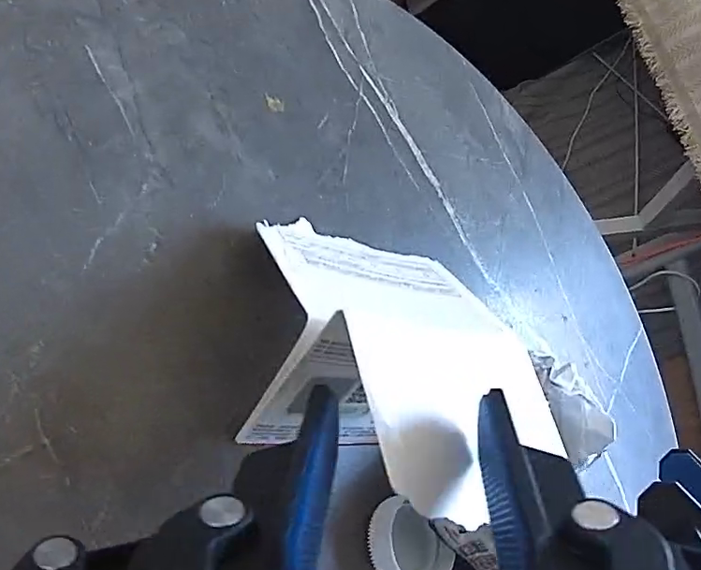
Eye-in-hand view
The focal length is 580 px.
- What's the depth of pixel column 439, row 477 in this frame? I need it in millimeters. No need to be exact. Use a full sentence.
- Looking through the camera, pixel column 439, row 477 is about 106 mm away.
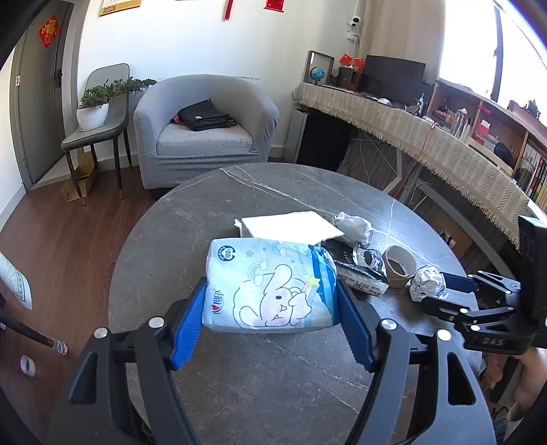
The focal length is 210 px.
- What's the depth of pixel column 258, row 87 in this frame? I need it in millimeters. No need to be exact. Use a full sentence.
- Looking through the camera, pixel column 258, row 87 is about 1056 mm away.
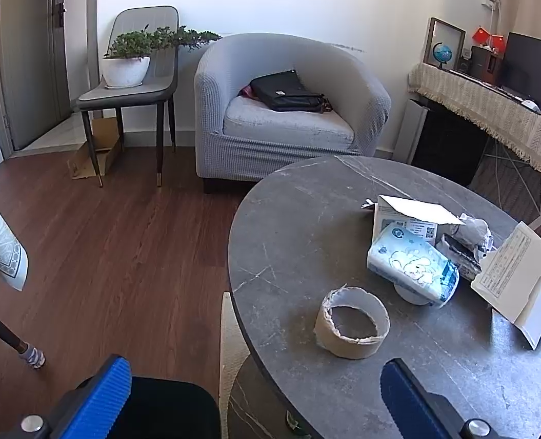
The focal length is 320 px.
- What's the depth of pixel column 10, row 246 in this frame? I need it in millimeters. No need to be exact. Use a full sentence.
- Looking through the camera, pixel column 10, row 246 is about 418 mm away.
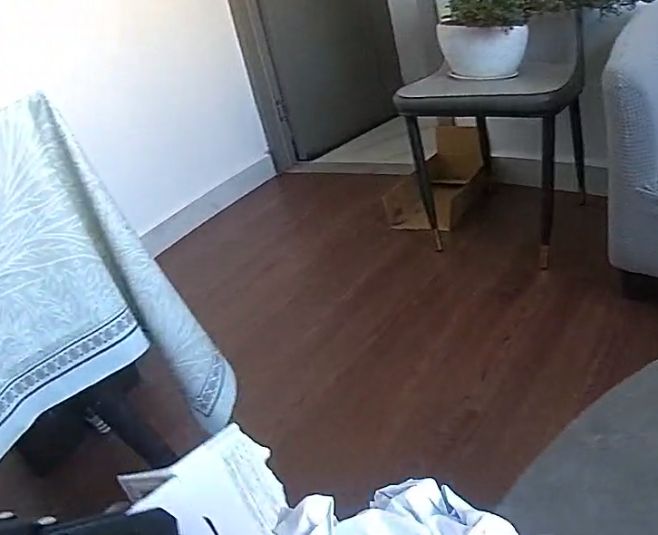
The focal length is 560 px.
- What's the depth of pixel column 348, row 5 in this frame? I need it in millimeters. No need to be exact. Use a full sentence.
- Looking through the camera, pixel column 348, row 5 is about 2453 mm away.
